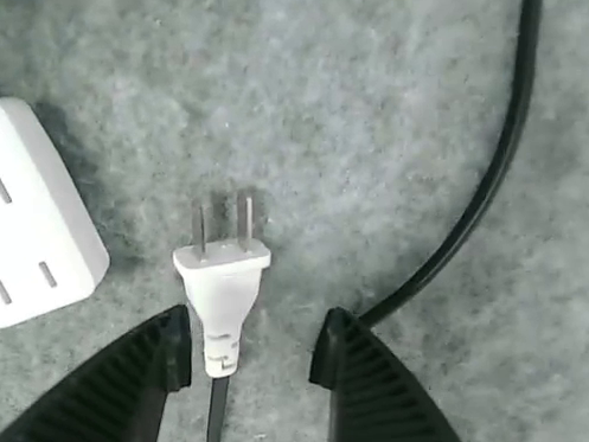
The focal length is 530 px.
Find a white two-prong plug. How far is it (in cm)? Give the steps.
Pixel: (222, 273)
Opposite edges: (188, 297), (261, 274)
Apparent span = √((261 - 188)² + (297 - 274)²) = 77 px
True span ≈ 2.0 cm
Depth = focal length · true span / apparent span = 530 · 2.0 / 77 = 13.8 cm
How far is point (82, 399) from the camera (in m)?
0.094
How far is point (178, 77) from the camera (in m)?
0.130
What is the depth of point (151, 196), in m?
0.141
